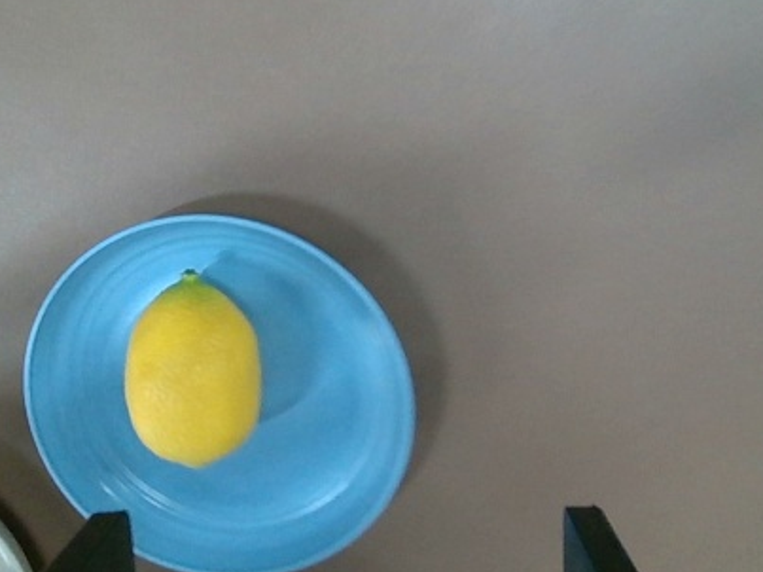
From the fingertips, the distance to the lemon comes to 178 mm.
Only counting the approach direction, the blue plate at column 283, row 504 is forward of the fingertip plane by 220 mm.
With respect to the fingers, the blue plate at column 283, row 504 is located on the left.
